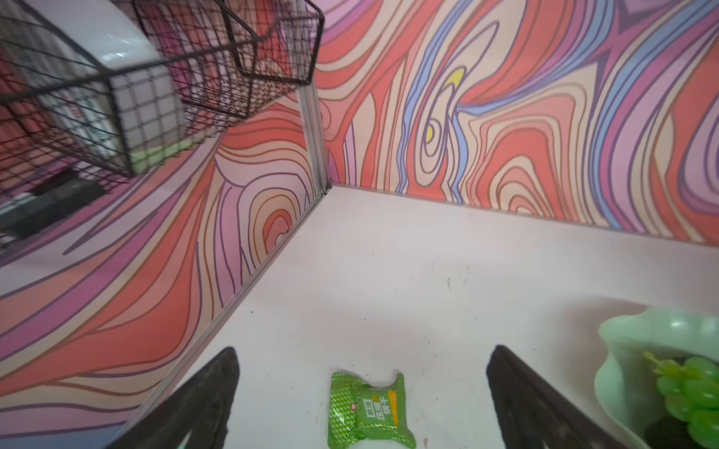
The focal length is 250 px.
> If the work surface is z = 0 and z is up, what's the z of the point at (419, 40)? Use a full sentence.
Relative to the work surface, the height of the point at (419, 40) is 281 mm.
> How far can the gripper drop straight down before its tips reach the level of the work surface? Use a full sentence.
The tool tip's height over the work surface is 237 mm.
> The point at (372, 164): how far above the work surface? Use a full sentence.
Relative to the work surface, the height of the point at (372, 164) is 48 mm.
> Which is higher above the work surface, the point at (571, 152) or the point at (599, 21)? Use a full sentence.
Of the point at (571, 152) and the point at (599, 21), the point at (599, 21) is higher.
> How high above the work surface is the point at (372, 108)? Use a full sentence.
Relative to the work surface, the height of the point at (372, 108) is 170 mm.
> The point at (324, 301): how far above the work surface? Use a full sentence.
Measured up from the work surface, the point at (324, 301) is at 0 mm.
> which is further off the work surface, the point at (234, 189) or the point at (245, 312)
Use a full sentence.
Of the point at (234, 189) and the point at (245, 312), the point at (234, 189) is higher.
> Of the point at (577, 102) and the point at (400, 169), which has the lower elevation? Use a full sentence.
Of the point at (577, 102) and the point at (400, 169), the point at (400, 169) is lower.
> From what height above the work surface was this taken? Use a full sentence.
The lens's height over the work surface is 335 mm.
